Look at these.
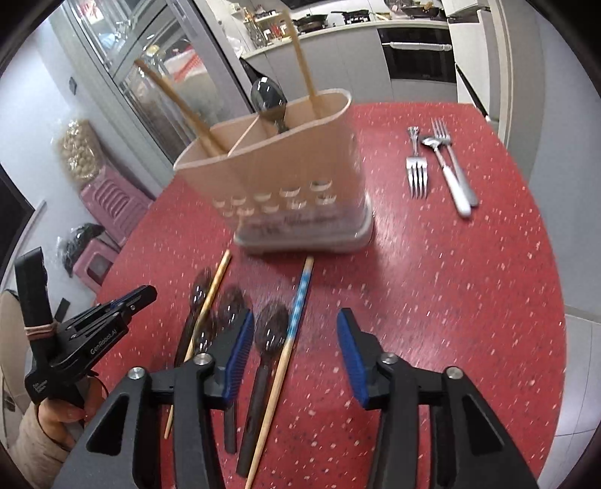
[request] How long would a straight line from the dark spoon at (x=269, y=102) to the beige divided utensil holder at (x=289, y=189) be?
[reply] 90 millimetres
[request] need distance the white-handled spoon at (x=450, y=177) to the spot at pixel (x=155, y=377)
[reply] 307 millimetres
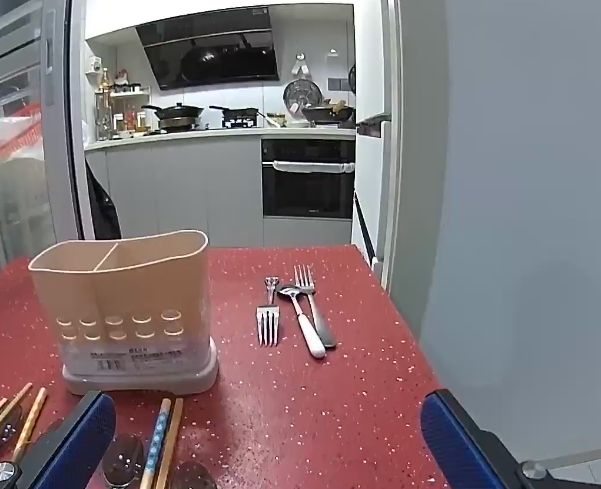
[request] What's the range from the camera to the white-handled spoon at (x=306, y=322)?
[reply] 404 millimetres
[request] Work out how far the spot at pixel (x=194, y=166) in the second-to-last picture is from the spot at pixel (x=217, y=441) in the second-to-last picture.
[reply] 236 millimetres
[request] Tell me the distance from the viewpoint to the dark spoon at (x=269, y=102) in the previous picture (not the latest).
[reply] 173 millimetres
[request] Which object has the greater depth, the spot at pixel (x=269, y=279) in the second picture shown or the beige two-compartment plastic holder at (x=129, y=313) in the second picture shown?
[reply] the spot at pixel (x=269, y=279) in the second picture shown
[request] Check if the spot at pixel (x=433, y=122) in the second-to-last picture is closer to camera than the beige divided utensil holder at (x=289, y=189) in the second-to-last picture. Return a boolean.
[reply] false
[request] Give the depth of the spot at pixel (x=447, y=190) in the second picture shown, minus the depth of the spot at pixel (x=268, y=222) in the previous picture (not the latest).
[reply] 294 millimetres
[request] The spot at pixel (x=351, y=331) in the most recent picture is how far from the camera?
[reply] 405 millimetres
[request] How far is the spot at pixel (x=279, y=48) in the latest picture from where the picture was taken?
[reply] 2224 millimetres
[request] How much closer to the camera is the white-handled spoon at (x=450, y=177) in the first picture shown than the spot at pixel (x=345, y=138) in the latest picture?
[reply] 1711 millimetres
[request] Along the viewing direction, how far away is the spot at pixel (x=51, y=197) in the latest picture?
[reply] 641 millimetres
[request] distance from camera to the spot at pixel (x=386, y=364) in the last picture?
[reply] 342 millimetres
